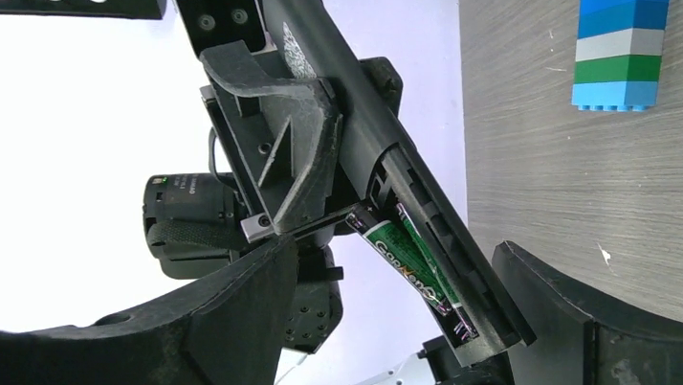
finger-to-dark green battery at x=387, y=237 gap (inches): 1.1
